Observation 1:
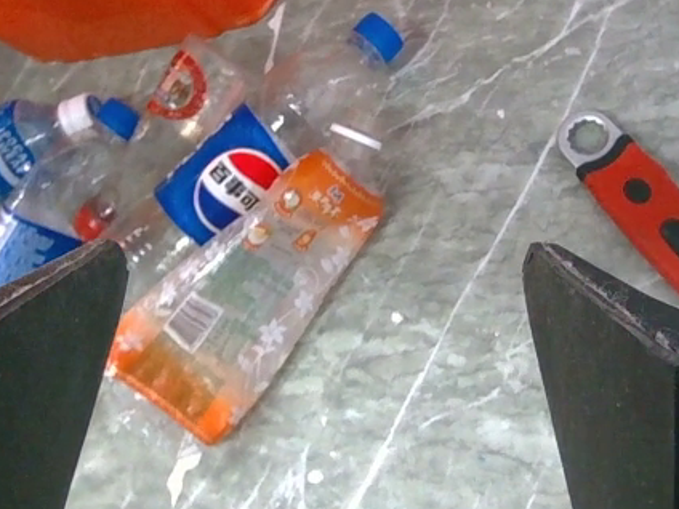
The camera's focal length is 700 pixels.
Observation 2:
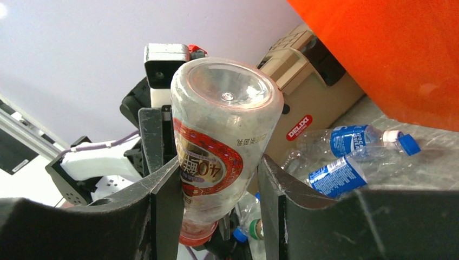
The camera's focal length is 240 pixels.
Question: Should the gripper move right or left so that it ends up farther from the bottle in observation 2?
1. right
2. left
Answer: 2. left

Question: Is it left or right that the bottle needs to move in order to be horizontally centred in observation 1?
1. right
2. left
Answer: 1. right

